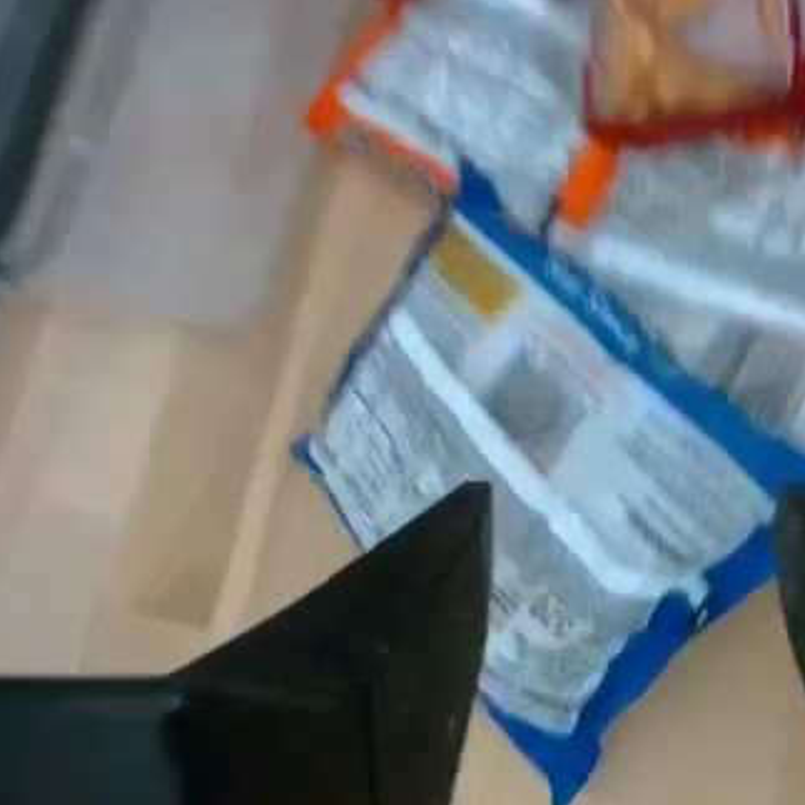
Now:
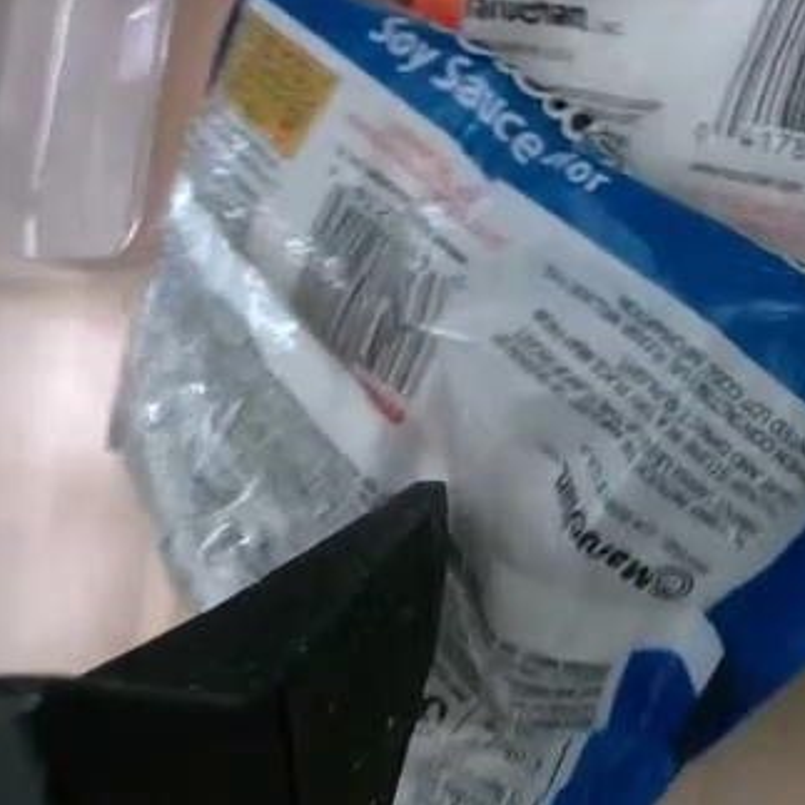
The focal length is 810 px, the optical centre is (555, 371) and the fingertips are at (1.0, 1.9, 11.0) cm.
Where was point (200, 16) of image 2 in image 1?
[323, 181]
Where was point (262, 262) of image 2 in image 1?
[467, 379]
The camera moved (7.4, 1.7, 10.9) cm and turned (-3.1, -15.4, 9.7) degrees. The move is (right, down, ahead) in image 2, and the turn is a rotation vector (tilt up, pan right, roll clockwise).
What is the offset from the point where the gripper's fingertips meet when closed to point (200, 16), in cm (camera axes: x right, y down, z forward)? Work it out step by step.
Match in image 1: (323, 181)
Lens distortion: small
Without the rotation = (323, 181) rotated by (3.1, 15.4, -9.7) degrees = (513, 166)
Shift in x = 513 - 200 = 313 px
Pixels from centre = 513 - 555 = -42 px
Depth = (focal length · move right - pixels from centre · move ahead) / shift = (810 · 7.4 - (-42) · 10.9) / 313 = (5994 - (-457.8)) / 313 = 6451.8 / 313 = 20.6 cm
Right of the camera ≈ -9.1 cm
Down from the camera ≈ -9.2 cm
From the fingertips = (right, down, depth) - fingertips = (-9.1, -9.2, 20.6) - (1.0, 1.9, 11.0) = (-10.1, -11.1, 9.6) cm
Is that point where the fingertips would close? no
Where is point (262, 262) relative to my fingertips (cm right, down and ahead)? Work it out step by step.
Match in image 1: (467, 379)
Lens distortion: small
Without the rotation = (467, 379) rotated by (3.1, 15.4, -9.7) degrees = (684, 331)
Shift in x = 684 - 262 = 422 px
Pixels from centre = 684 - 555 = 129 px
Depth = (focal length · move right - pixels from centre · move ahead) / shift = (810 · 7.4 - 129 · 10.9) / 422 = (5994 - 1406.1) / 422 = 4587.9 / 422 = 10.9 cm
Right of the camera = (x - centre x) · depth / focal length = (262 - 555) · 10.9 / 810 = -3.9 cm
Down from the camera = (y - centre y) · depth / focal length = (262 - 371) · 10.9 / 810 = -1.5 cm
From the fingertips = (right, down, depth) - fingertips = (-3.9, -1.5, 10.9) - (1.0, 1.9, 11.0) = (-4.9, -3.4, -0.1) cm
Is that point where the fingertips would close? no
